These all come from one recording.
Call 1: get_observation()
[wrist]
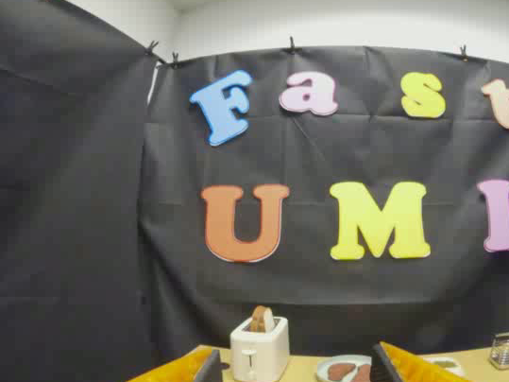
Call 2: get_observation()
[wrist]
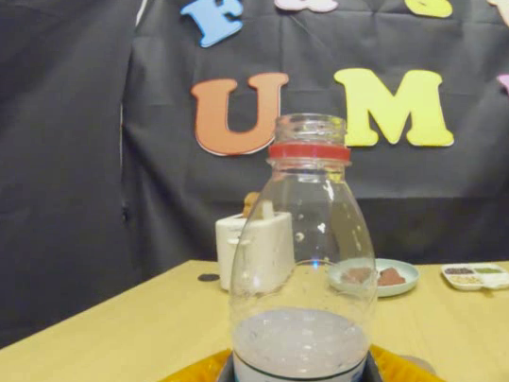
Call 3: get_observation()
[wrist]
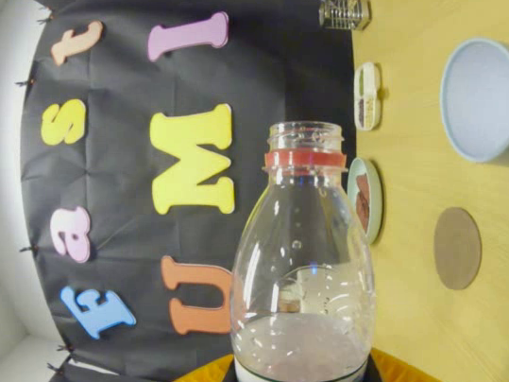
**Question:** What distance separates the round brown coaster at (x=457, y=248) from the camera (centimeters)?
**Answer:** 27.2

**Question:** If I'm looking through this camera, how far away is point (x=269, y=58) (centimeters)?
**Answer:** 82.6

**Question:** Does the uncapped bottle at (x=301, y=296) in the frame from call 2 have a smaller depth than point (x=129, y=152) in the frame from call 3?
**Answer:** Yes.

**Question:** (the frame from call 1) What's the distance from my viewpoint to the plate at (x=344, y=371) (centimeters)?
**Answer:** 69.5

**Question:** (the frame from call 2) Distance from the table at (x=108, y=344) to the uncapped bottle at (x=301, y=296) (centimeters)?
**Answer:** 39.1

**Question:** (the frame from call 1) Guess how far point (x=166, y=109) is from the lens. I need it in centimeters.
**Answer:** 125.7

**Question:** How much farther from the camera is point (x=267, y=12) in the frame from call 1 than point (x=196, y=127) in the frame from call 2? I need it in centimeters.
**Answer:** 65.9

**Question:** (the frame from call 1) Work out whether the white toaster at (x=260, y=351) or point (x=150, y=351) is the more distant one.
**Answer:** point (x=150, y=351)

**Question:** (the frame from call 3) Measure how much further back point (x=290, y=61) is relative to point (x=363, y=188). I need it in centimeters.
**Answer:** 22.9

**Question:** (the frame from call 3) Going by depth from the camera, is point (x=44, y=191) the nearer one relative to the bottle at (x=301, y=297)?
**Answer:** No.

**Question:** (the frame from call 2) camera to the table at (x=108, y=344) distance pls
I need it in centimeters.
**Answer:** 34.0

